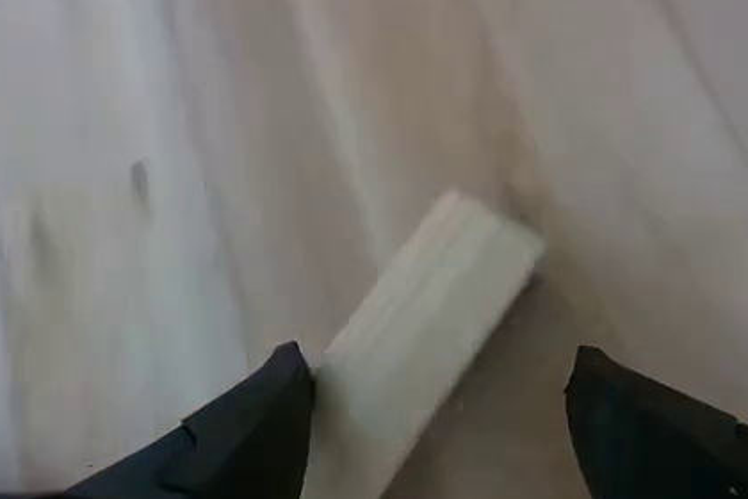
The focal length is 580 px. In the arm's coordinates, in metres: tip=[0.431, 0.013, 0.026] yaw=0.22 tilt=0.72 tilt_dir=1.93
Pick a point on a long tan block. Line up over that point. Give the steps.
Long tan block: pixel (414, 339)
Where the gripper would land: (436, 380)
Offset right in the picture ~ -0.004 m
Offset up in the picture ~ 0.008 m
Picture right, in the arm's axes = (cos(yaw), sin(yaw)) = (cos(0.22), sin(0.22)) = (0.976, 0.218)
Picture up, in the arm's axes = (-sin(yaw), cos(yaw)) = (-0.218, 0.976)
Move = offset right * picture right + offset up * picture up = -0.004 * (0.976, 0.218) + 0.008 * (-0.218, 0.976) = (-0.006, 0.007) m
Goal = tip + move = (0.431, 0.013) + (-0.006, 0.007) = (0.425, 0.020) m
Length of the move = sqrt((-0.006)**2 + 0.007**2) = 0.009 m
Lined up before the move (within 0.02 m)? 0.009 < 0.02, so yes
